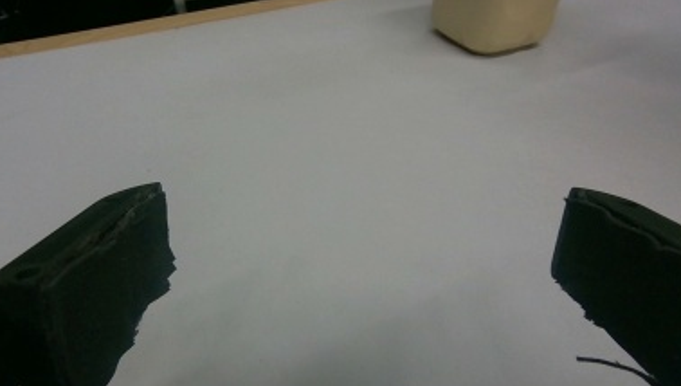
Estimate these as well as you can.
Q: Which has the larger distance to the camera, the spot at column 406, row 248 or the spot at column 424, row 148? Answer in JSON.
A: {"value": "spot at column 424, row 148"}
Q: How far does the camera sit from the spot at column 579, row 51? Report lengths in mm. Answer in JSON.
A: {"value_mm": 339}
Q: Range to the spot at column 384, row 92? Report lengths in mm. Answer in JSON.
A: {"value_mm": 281}
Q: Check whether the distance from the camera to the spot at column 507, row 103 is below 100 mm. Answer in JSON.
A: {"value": false}
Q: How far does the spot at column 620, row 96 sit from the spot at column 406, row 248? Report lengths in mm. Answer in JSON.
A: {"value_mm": 221}
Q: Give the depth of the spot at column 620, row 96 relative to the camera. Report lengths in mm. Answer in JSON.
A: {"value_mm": 285}
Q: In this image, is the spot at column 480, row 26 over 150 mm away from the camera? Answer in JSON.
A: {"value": true}
